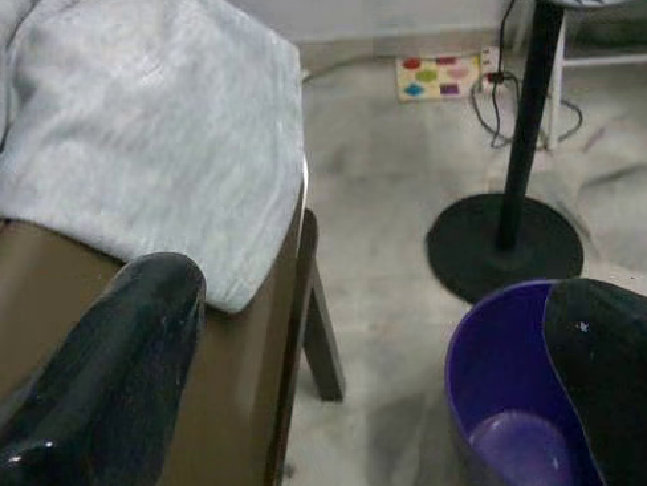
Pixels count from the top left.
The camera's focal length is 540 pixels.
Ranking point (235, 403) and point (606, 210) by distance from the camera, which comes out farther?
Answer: Point (606, 210)
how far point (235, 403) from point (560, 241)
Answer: Around 0.840 meters
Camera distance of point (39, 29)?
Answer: Around 0.233 meters
